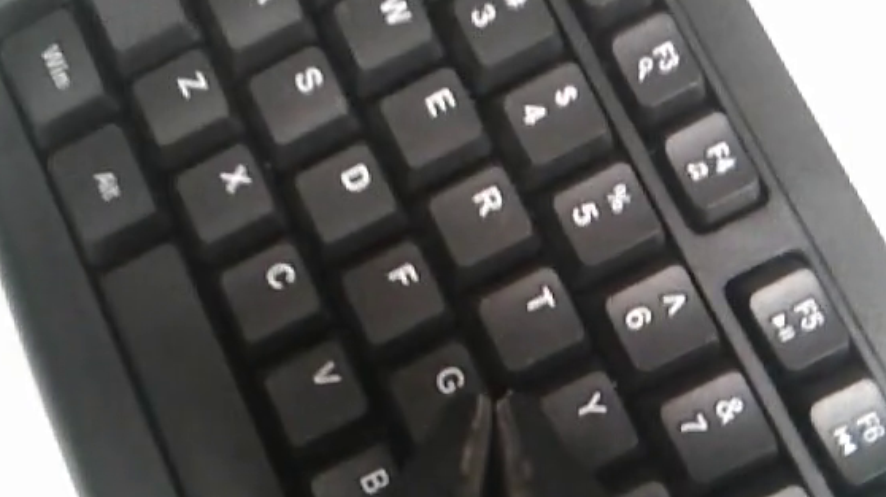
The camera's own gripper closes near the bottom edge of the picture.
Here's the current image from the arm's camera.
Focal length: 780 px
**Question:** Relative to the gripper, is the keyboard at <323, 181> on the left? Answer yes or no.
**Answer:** yes

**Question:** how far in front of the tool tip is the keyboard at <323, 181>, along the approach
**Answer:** 32 millimeters

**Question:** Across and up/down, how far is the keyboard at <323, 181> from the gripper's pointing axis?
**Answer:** left: 29 millimeters, then up: 41 millimeters

